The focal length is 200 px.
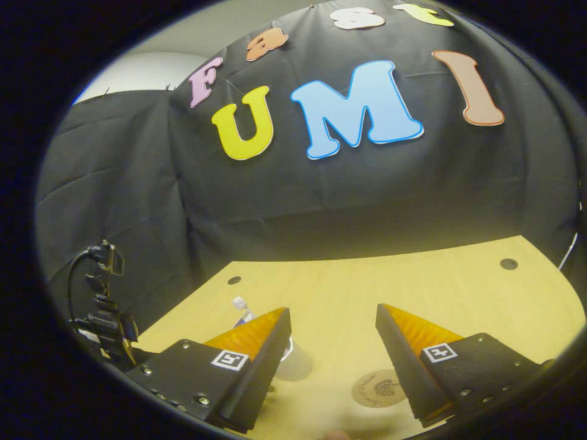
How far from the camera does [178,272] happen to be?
0.94 meters

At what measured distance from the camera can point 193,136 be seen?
2.705ft

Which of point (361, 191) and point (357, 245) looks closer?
point (361, 191)

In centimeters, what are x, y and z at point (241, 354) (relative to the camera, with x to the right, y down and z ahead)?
(-2.9, 7.3, 7.3)

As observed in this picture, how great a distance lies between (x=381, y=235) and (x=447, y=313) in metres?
0.34

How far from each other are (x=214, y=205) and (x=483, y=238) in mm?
1063

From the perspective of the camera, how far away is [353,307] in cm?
37.1

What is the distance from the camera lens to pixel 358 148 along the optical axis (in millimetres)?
487

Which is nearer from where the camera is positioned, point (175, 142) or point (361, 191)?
point (361, 191)

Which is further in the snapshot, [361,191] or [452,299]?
[361,191]

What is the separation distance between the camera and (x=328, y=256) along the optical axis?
0.68 metres

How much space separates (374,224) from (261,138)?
51.8 centimetres

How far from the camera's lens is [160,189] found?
901 millimetres

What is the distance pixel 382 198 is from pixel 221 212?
0.69 m

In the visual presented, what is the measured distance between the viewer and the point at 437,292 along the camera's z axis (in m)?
0.31

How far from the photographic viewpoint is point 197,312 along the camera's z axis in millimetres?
499

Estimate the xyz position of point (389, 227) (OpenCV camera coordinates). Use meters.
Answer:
(0.276, 0.024, 0.519)

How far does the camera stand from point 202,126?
0.78 metres

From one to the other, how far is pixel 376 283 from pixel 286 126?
60.5cm

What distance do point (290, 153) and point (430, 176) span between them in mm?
435

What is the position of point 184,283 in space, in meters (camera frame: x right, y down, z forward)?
(-0.638, 0.392, 0.949)

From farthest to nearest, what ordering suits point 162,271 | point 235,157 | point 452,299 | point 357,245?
point 162,271, point 235,157, point 357,245, point 452,299

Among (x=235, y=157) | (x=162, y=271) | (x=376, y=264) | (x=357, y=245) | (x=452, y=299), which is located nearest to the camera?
(x=452, y=299)
